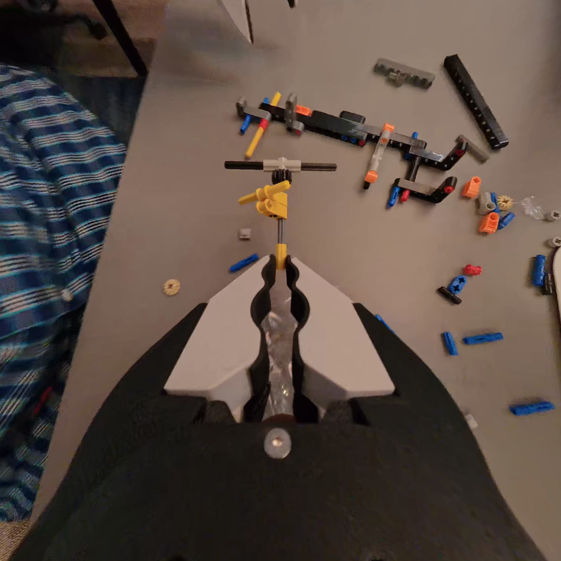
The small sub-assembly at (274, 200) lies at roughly 13.9 centimeters from the camera.
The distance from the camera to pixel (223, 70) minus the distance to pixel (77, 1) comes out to -103.7 centimeters.
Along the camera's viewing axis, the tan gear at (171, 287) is 18.6 centimeters out.
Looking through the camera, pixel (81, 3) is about 126.8 centimeters away.
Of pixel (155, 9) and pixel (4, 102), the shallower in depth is pixel (4, 102).
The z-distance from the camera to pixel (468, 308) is 17.4 centimeters.
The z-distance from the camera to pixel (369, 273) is 18.4 centimeters.
